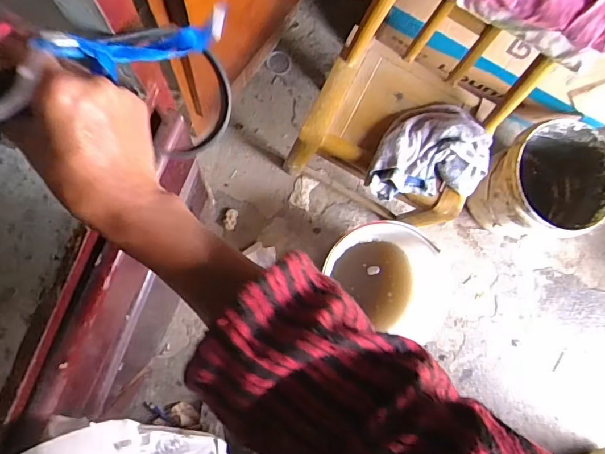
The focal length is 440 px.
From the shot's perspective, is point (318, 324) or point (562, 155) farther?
point (562, 155)

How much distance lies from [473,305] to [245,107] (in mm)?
798

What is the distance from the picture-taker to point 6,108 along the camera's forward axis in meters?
0.23

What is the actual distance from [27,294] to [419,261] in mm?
827

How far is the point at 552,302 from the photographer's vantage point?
1.18 m

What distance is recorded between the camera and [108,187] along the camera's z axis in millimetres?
252

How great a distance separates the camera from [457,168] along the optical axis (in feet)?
2.84

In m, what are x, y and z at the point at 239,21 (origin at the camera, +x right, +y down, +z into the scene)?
(-0.116, -0.377, 0.800)

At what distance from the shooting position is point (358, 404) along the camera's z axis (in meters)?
0.23

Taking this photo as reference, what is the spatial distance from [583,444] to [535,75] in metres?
0.93

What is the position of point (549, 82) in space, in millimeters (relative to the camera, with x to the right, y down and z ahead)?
(551, -322, 979)

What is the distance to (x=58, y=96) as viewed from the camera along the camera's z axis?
0.767 feet

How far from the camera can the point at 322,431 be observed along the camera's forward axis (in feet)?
0.79

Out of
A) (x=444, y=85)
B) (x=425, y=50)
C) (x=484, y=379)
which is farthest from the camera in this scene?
(x=484, y=379)

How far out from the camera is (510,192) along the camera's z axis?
0.97m

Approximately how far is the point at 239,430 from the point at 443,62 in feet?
3.12

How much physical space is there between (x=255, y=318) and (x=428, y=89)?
795mm

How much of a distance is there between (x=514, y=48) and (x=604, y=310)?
0.73 m

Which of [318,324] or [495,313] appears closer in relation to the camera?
[318,324]

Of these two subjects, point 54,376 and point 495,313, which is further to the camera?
point 495,313

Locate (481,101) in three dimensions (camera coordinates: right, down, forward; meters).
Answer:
(0.371, -0.259, 0.906)

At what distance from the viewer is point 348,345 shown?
0.23m

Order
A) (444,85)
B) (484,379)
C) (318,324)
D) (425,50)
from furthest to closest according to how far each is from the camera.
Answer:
(484,379) > (425,50) > (444,85) > (318,324)
